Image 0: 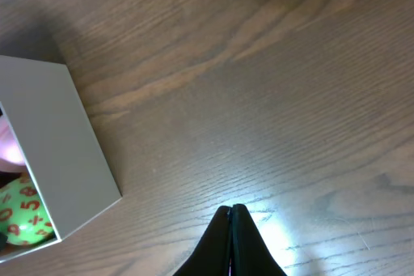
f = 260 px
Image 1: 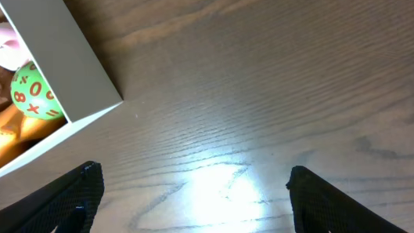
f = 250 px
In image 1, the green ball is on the left.
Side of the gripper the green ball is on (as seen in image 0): left
